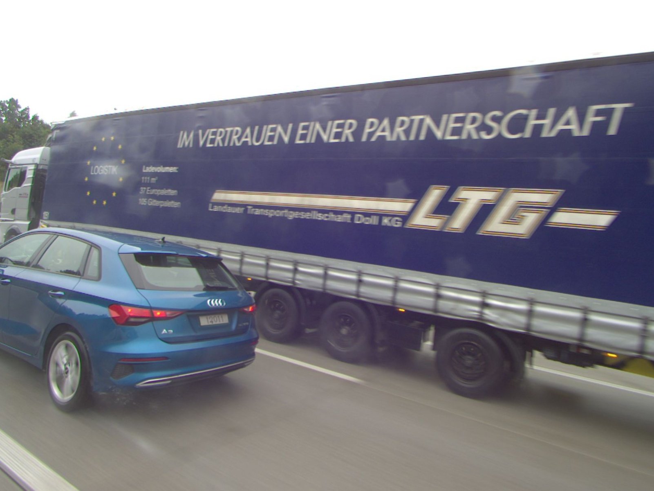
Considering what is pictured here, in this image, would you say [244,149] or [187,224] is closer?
[244,149]

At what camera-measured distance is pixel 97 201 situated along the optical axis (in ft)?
31.3

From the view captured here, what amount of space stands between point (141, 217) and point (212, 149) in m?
2.28

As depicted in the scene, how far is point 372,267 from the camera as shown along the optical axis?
225 inches

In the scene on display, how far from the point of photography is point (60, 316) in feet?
10.5

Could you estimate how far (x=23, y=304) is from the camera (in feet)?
11.4

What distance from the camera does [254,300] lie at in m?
2.65

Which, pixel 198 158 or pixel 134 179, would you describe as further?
pixel 134 179

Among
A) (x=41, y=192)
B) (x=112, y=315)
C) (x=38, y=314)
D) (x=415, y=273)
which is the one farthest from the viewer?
(x=41, y=192)

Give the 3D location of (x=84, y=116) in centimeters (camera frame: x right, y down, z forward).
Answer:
(-605, -309, 1018)

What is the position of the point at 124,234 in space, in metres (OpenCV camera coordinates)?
(-4.45, -0.24, 8.87)

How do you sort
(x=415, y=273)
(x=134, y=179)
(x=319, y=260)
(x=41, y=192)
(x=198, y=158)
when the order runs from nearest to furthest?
(x=415, y=273)
(x=319, y=260)
(x=198, y=158)
(x=134, y=179)
(x=41, y=192)

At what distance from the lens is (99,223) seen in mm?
9321

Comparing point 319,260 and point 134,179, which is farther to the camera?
point 134,179

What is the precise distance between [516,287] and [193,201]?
5931 millimetres

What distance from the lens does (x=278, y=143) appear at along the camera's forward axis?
6816 millimetres

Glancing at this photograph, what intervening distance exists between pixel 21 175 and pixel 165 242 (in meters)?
7.09

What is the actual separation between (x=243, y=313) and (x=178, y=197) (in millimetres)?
6205

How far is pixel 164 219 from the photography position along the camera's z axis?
8.19 m

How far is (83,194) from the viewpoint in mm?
9856

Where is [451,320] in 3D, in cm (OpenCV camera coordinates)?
(160, 93, 516)

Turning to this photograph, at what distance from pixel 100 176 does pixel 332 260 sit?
6.84m

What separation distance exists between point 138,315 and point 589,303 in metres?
4.43
